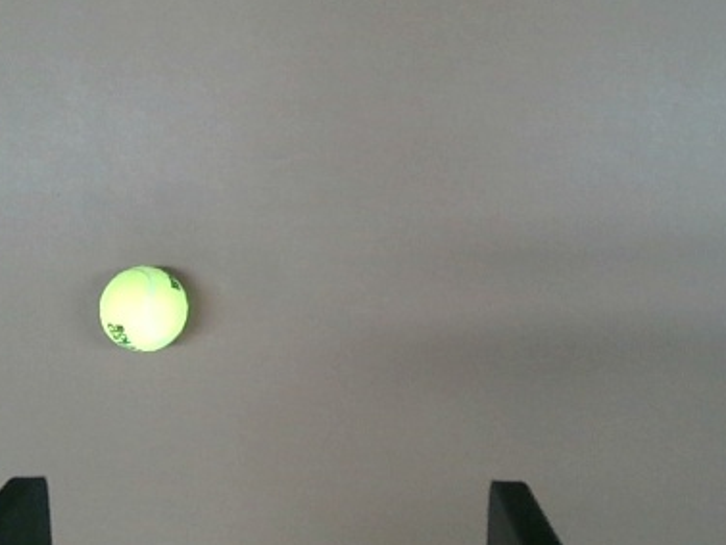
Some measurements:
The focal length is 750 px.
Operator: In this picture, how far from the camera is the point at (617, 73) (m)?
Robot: 0.628
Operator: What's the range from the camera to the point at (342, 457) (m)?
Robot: 0.651
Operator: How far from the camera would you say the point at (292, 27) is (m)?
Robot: 0.601
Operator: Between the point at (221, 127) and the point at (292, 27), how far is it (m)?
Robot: 0.101
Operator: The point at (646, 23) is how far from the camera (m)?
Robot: 0.624
